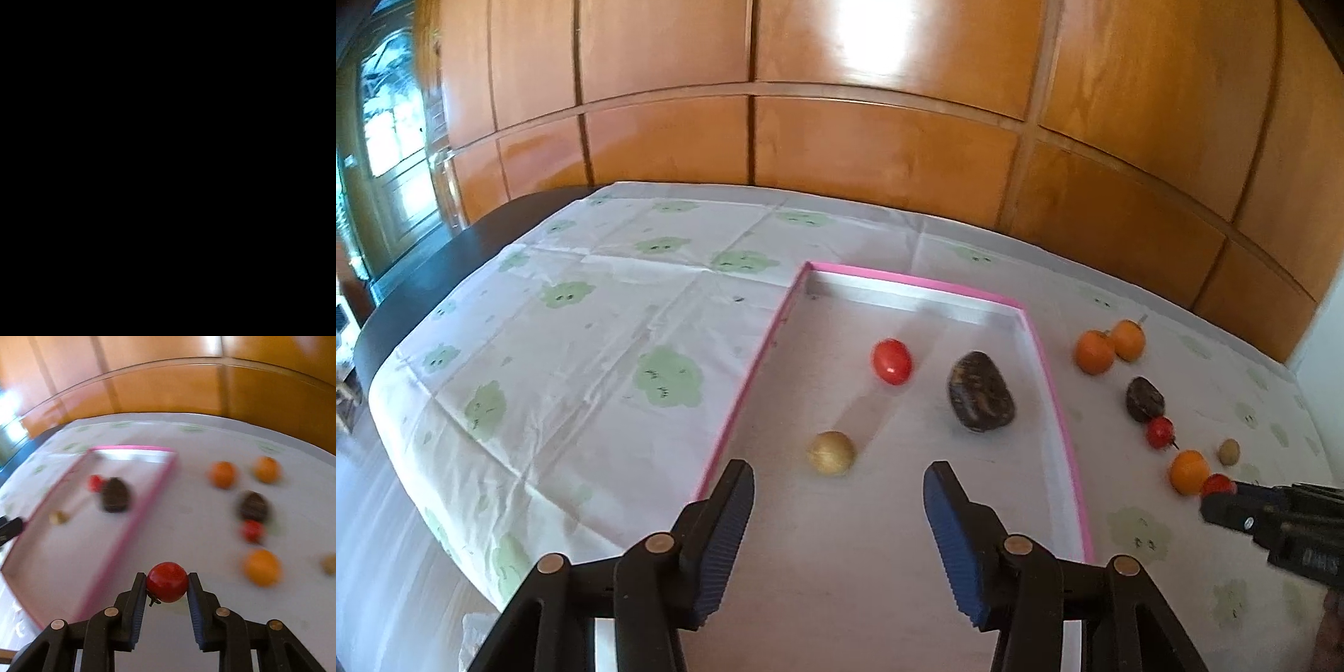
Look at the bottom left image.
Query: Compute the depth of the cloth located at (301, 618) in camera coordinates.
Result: 5.3 in
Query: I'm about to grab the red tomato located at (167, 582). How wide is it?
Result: 1.1 in
